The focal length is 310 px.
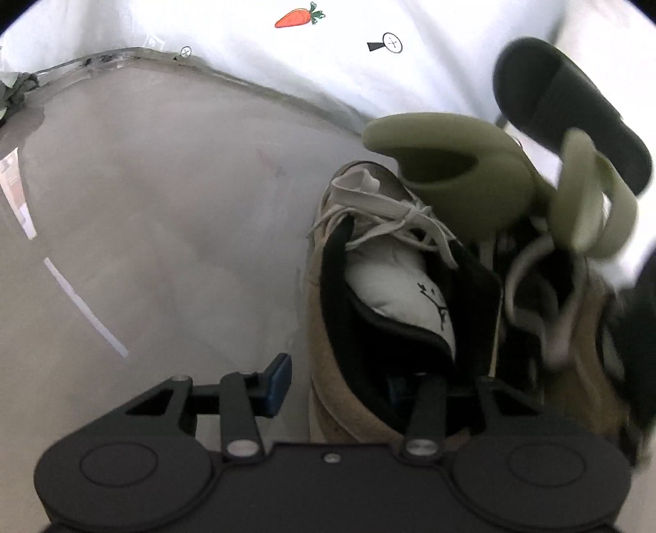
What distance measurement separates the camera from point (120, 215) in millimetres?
226

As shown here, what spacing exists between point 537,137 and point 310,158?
24.6cm

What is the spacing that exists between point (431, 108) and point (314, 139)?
0.147 metres

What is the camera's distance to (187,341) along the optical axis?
0.186 m

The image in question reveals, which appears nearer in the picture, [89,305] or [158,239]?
[89,305]

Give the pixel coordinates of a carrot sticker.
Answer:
[299, 18]

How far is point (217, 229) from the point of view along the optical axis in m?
0.241

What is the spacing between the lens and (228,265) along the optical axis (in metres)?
0.225

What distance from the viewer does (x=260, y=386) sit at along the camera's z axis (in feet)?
0.326

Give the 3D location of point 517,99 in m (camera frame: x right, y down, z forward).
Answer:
(0.178, -0.177, 0.217)

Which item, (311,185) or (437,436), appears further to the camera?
(311,185)

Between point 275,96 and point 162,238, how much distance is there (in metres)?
0.289

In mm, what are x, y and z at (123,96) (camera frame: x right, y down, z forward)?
(-347, -311, 349)

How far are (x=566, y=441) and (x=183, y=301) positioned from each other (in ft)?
0.728

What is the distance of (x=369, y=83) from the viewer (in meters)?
0.314

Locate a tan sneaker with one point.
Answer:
(328, 328)

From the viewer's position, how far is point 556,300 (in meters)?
0.178

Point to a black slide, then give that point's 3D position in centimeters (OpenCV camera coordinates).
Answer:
(565, 107), at (21.8, -16.5, 18.9)

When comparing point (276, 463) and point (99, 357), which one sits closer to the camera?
point (276, 463)

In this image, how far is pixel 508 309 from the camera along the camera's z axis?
0.173 metres
